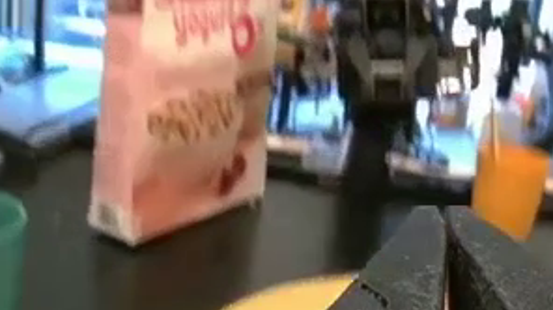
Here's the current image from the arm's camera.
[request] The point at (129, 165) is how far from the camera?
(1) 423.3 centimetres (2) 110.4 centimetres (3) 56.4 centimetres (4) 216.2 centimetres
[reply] 3
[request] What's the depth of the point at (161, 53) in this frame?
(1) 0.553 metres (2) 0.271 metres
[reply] 1
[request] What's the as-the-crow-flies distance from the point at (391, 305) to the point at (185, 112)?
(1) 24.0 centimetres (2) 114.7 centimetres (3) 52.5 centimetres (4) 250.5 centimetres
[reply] 3
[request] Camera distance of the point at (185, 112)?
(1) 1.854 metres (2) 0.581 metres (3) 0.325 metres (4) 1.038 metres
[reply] 2
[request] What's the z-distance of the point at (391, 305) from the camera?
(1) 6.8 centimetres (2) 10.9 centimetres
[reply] 1
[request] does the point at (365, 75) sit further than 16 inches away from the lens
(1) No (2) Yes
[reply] 2
